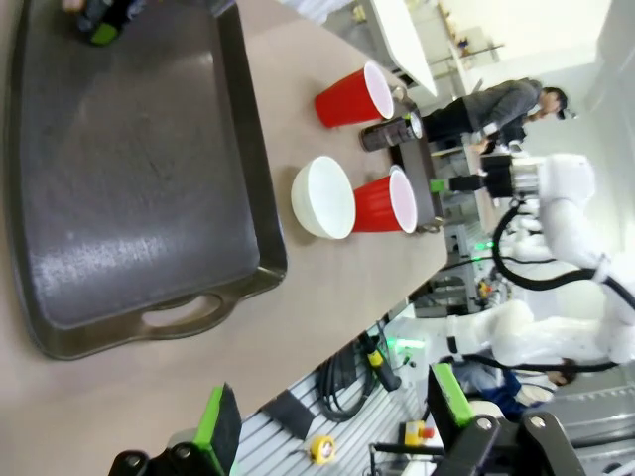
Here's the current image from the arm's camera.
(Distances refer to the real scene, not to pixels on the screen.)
A straight line from pixel (272,462) to pixel (418,189) would be 695mm long.
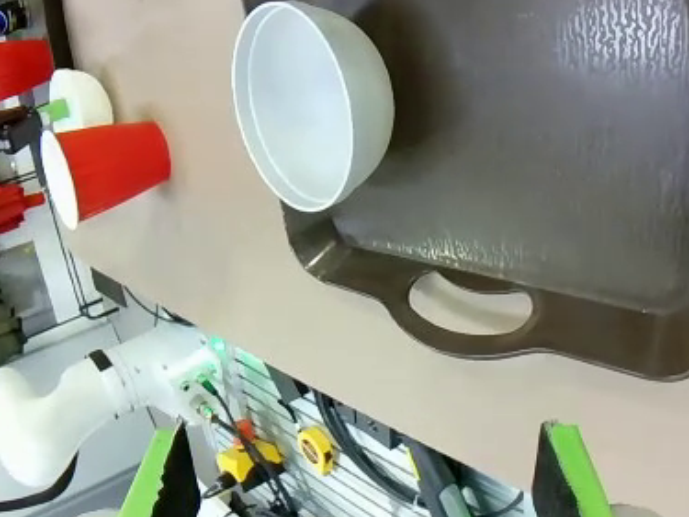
A straight line from pixel (682,269) to pixel (620,91) would be 78mm long.
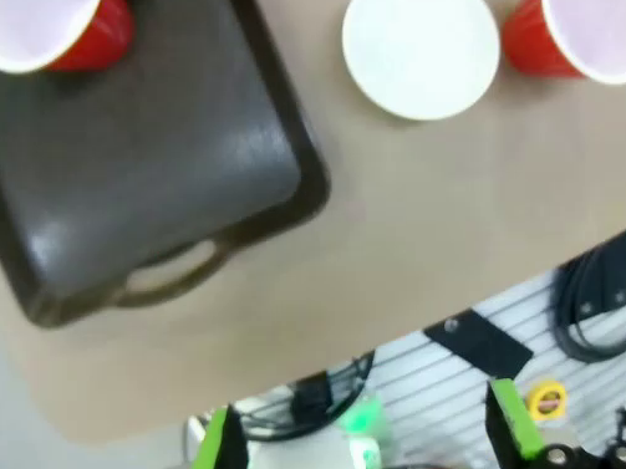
A straight line from pixel (13,143) to pixel (172,276) would be 178mm long.
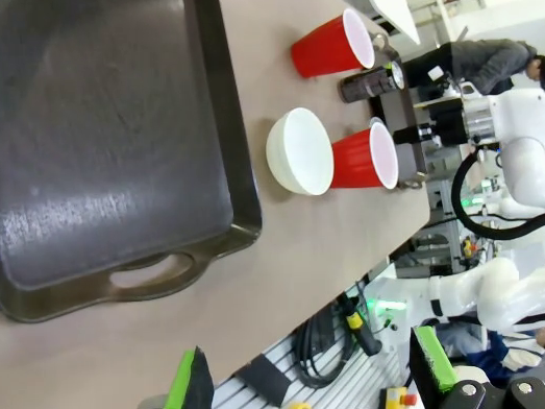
A straight line from pixel (99,226) to pixel (454,236) would be 2514mm long.
